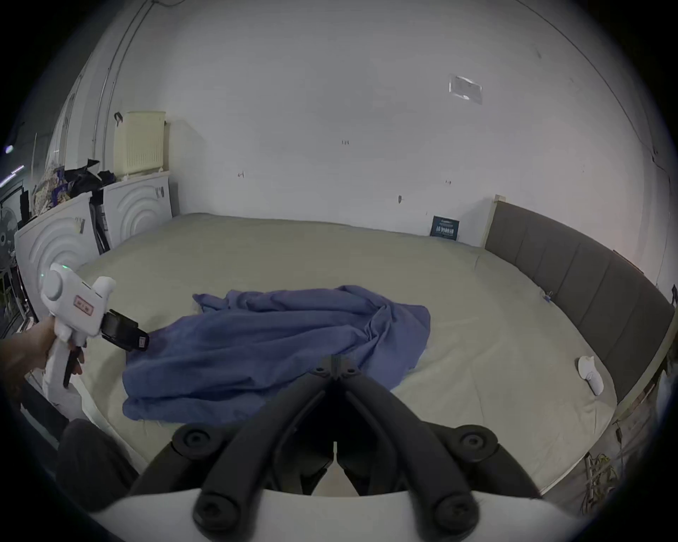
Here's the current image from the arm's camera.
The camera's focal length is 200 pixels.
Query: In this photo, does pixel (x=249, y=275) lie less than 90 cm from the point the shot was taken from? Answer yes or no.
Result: Yes
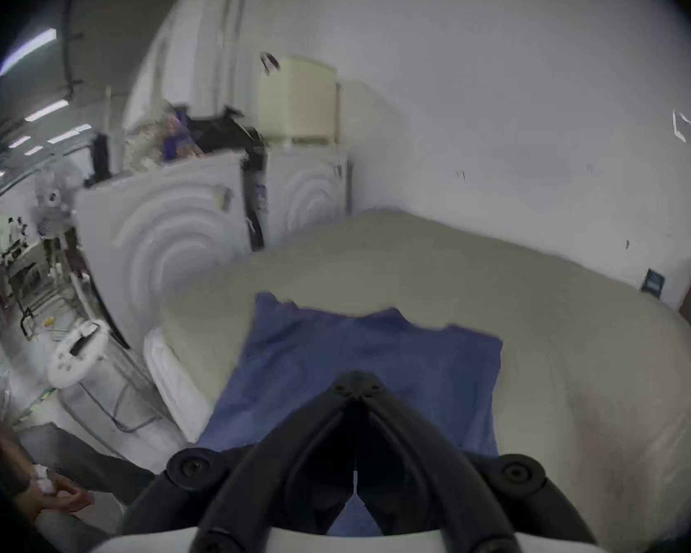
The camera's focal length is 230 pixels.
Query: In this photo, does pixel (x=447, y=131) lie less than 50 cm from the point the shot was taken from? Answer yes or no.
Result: No
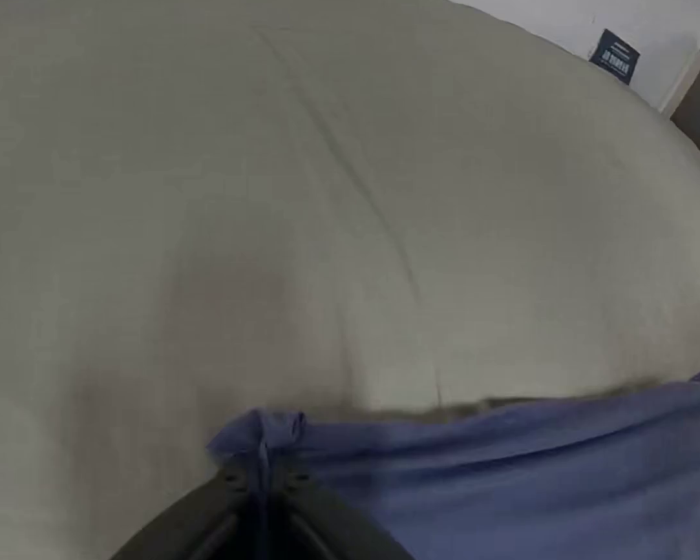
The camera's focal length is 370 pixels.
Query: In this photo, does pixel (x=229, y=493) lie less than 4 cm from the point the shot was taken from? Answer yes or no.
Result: No
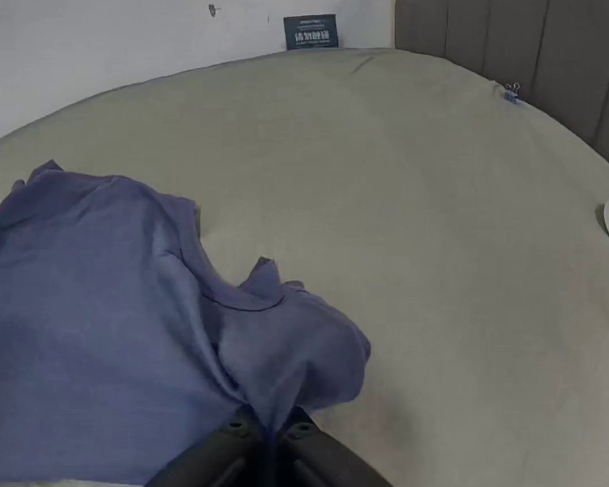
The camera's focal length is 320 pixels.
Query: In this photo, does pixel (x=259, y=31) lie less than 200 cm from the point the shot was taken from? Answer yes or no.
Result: Yes
